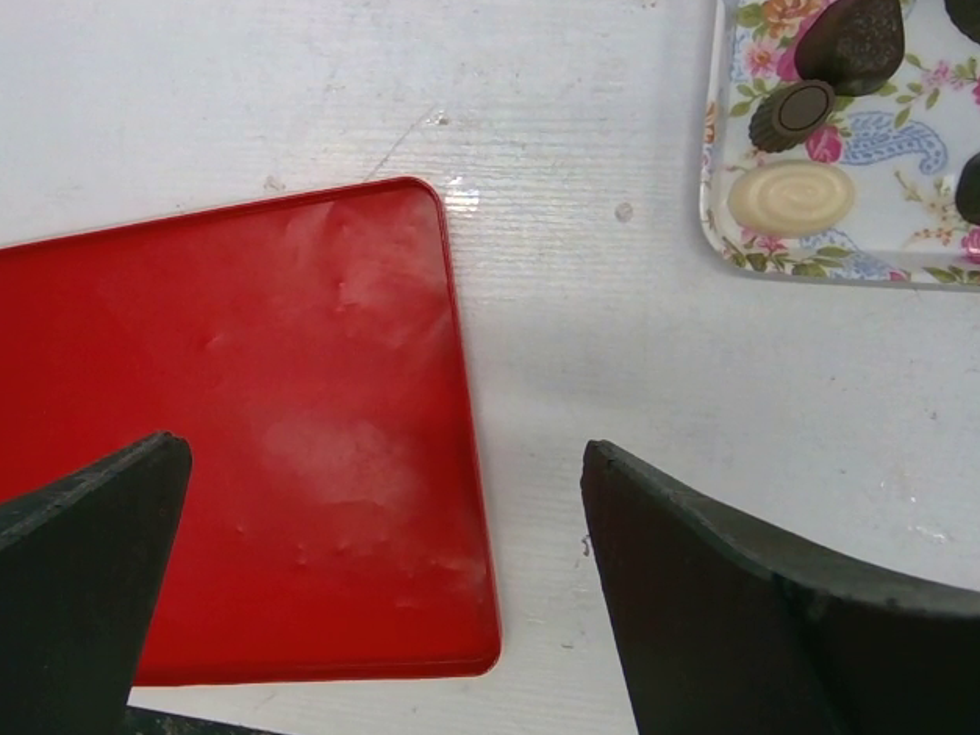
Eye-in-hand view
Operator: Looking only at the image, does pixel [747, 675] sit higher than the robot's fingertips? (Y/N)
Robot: N
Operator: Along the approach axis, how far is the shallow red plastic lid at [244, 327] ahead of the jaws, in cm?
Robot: 11.2 centimeters
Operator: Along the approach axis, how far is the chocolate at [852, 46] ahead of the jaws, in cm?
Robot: 13.8 centimeters
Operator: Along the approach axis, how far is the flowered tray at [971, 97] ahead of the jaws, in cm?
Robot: 13.5 centimeters
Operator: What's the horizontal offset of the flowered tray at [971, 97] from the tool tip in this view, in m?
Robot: right: 0.194 meters
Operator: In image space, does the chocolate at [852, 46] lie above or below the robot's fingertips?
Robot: above
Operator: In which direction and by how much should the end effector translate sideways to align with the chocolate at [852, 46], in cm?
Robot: right: 14.8 centimeters
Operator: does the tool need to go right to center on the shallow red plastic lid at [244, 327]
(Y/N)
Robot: N
